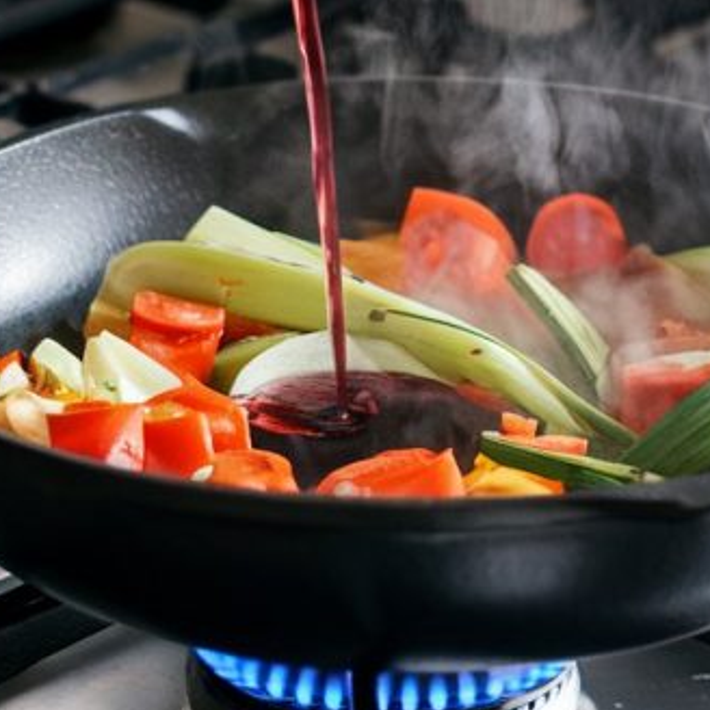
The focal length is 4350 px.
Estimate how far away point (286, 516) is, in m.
0.973
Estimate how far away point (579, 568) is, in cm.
98.4
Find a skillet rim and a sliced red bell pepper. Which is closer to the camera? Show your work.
Skillet rim: at (490, 507), depth ≈ 97.9 cm
Sliced red bell pepper: at (399, 475), depth ≈ 111.1 cm
Comparison: 97.9 < 111.1
Answer: skillet rim
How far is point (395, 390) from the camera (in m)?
1.205
